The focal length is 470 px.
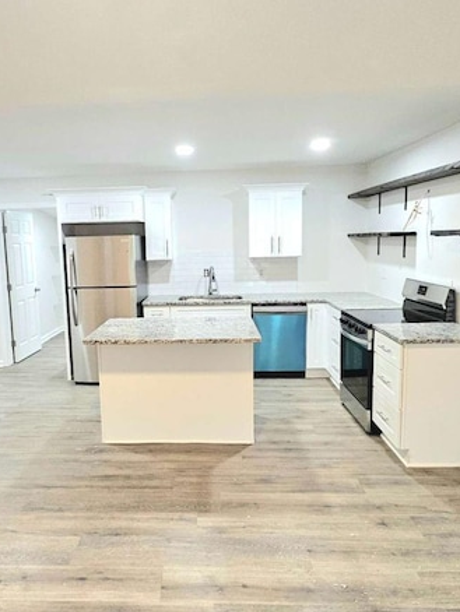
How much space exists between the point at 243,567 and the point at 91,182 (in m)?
4.89

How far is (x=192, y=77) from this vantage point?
2.59 metres

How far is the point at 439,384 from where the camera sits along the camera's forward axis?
132 inches

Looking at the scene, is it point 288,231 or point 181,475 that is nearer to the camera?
point 181,475

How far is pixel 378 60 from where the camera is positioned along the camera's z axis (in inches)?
101

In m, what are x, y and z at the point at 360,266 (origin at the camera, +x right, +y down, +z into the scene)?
(1.56, -0.48, 6.05)

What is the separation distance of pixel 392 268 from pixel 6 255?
477 cm

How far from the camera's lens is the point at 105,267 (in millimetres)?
5187

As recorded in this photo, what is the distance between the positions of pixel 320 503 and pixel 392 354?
1.21 metres

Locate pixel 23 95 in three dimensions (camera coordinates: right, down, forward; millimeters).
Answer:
(-1208, -1217, 2611)

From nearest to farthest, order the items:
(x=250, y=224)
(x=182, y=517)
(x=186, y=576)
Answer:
1. (x=186, y=576)
2. (x=182, y=517)
3. (x=250, y=224)

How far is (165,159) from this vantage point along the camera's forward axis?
199 inches

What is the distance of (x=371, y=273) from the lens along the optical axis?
19.3 ft

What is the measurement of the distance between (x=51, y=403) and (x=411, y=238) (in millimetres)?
3928

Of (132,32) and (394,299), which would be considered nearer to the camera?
(132,32)

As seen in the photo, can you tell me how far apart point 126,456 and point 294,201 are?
3.52 m

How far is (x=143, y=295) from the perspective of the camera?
5.58 m

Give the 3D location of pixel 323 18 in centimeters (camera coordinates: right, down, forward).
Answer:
(42, -134, 230)

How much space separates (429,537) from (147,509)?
155 centimetres

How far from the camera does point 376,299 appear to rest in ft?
17.9

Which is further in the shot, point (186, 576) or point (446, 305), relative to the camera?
point (446, 305)

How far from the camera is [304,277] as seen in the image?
19.9ft

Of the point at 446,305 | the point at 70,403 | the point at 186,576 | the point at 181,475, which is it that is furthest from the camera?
the point at 70,403
